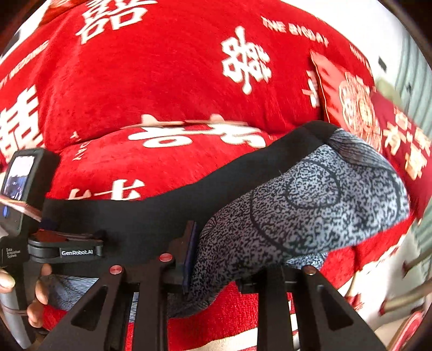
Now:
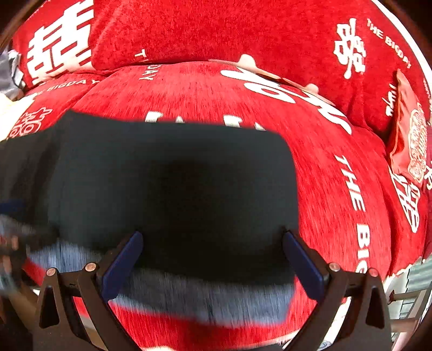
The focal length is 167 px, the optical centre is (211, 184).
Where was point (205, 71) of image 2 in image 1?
[116, 141]
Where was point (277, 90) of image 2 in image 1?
[176, 136]
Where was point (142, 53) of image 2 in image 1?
[74, 135]
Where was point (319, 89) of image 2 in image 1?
[223, 116]
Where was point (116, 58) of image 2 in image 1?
[60, 140]
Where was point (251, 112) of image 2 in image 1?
[136, 170]
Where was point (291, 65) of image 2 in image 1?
[184, 107]
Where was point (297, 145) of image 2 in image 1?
[170, 186]
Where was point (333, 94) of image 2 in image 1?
[240, 114]
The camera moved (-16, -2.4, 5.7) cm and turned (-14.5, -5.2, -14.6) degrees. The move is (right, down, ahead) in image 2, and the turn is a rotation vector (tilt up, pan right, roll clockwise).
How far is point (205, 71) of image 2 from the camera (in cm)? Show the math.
Match in image 1: (116, 141)
Lens distortion: too large to triangulate
Depth by eye ≈ 30.4 cm
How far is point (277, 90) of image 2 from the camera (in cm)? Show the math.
Match in image 1: (176, 136)
Lens distortion: too large to triangulate
Depth by eye ≈ 31.7 cm
